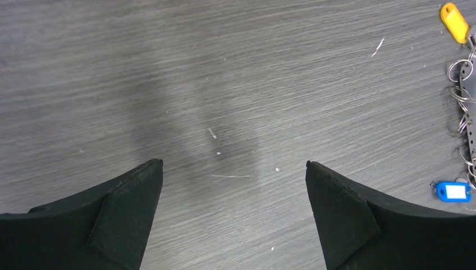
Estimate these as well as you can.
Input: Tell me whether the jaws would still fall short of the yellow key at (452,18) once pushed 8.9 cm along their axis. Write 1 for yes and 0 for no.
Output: 1
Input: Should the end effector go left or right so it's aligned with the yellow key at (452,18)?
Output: Right.
